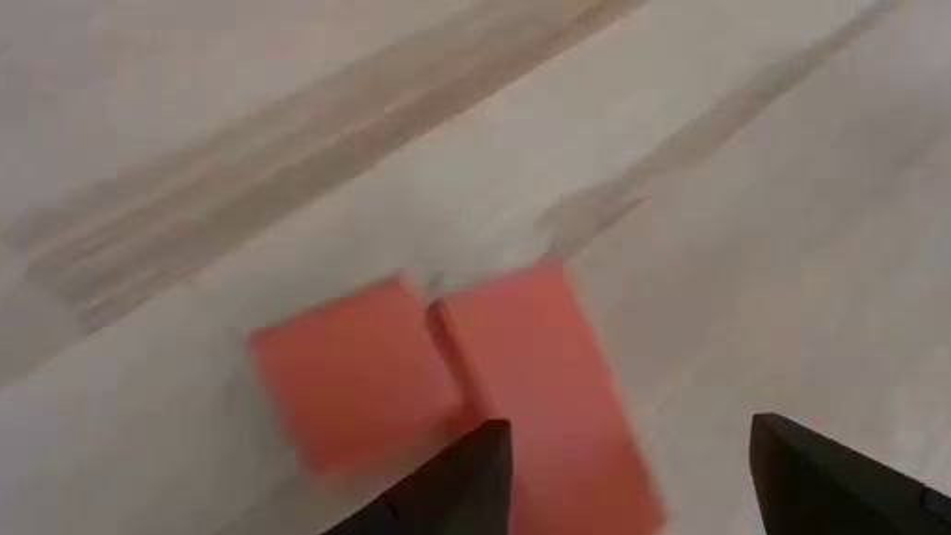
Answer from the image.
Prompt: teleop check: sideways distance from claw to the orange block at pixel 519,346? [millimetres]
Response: Left 20 mm

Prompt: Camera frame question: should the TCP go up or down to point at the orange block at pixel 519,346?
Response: Up

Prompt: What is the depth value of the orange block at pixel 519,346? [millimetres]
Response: 120 mm

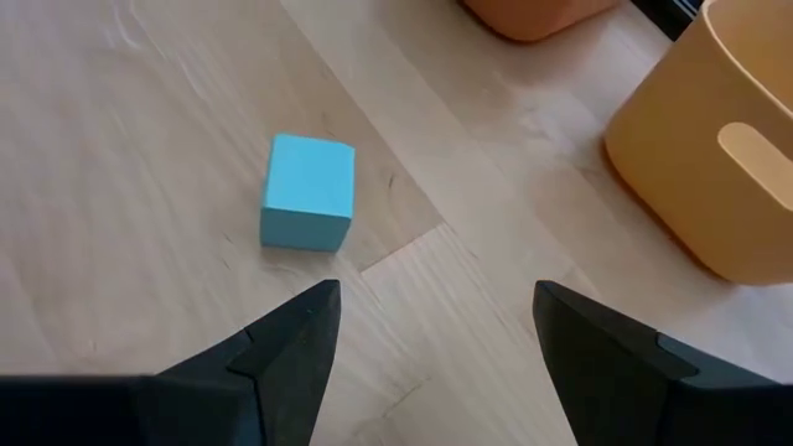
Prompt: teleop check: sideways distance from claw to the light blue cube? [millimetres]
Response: Left 40 mm

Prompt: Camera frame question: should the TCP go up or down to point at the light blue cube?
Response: Up

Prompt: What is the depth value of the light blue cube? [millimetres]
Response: 135 mm

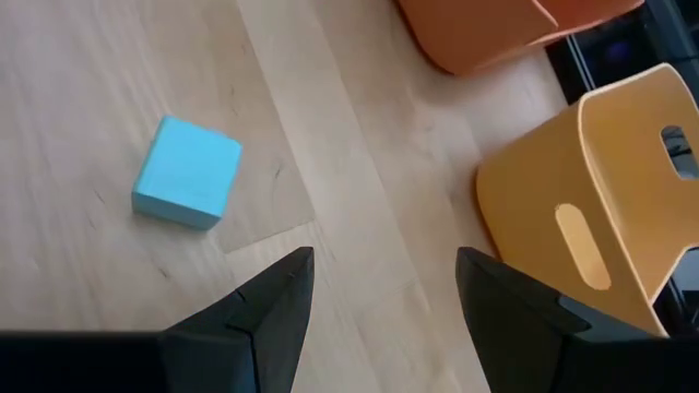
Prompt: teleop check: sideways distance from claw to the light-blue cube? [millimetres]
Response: Left 68 mm

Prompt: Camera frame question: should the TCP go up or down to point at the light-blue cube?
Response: Up

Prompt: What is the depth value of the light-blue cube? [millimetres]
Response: 121 mm

